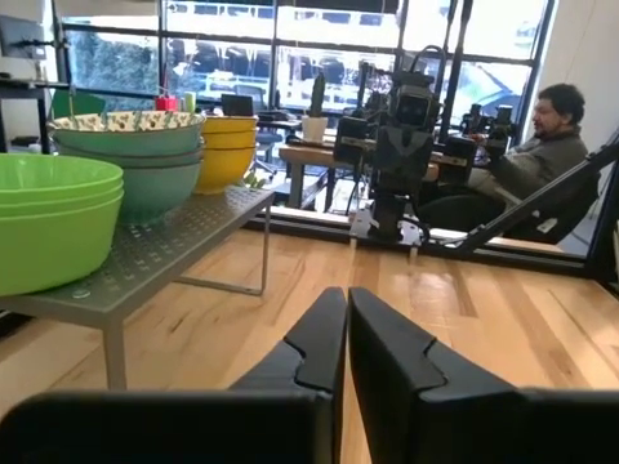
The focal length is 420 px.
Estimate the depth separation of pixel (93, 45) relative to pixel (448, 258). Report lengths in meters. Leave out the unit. 3.35
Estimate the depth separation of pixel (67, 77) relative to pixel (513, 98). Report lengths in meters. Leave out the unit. 0.54
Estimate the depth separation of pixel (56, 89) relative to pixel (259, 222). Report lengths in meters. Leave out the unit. 3.22
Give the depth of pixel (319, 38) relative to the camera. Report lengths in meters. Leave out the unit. 3.69
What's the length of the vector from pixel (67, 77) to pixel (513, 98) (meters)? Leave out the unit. 4.13
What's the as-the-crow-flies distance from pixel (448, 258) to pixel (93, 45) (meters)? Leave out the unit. 4.51
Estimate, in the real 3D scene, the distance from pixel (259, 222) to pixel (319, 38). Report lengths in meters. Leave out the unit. 3.36
